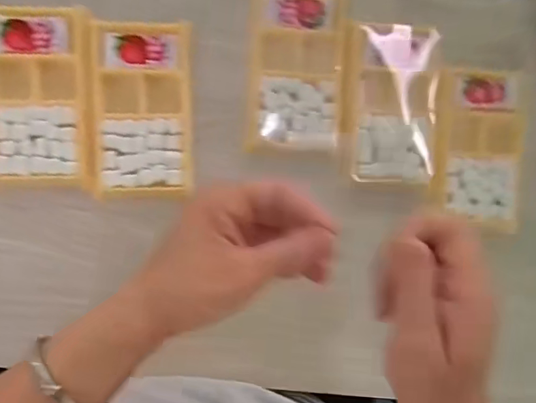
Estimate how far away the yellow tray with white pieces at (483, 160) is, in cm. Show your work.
Opposite edges: (491, 70), (479, 225)
True size ≈ 13.0 cm
Size in pixels = √((491 - 479)² + (225 - 70)²) = 155 px
Focal length ≈ 490 px
Distance from the camera = focal length · true size / size in pixels = 490 · 13.0 / 155 = 41.1 cm
